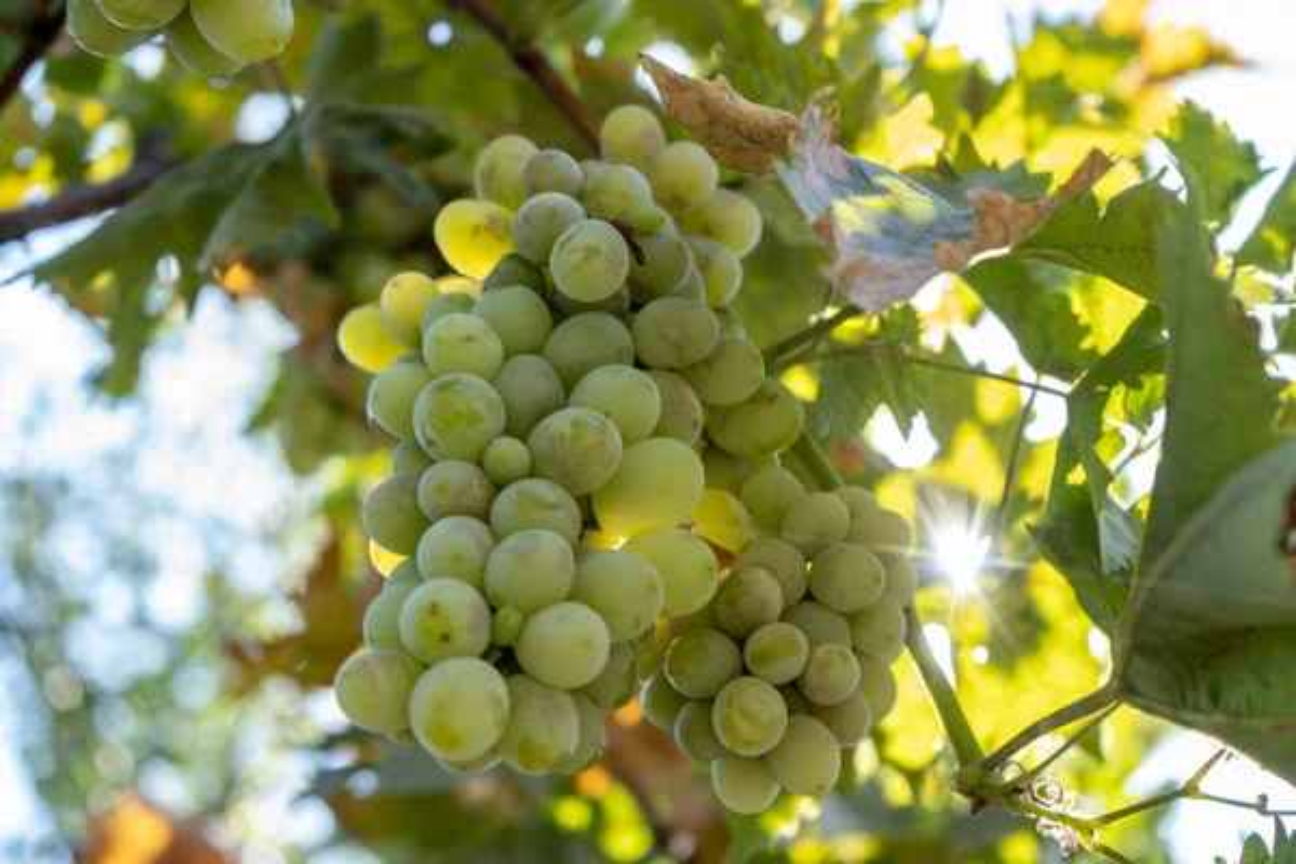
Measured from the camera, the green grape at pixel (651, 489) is 380 mm away.
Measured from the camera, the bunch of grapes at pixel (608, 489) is 384 mm away.
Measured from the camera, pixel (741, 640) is 406 mm away.
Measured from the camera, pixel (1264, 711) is 361 mm away.
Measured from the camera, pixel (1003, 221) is 359 mm away.
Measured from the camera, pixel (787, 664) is 395 mm away.
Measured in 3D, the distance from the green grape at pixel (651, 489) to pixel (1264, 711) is 124 mm.
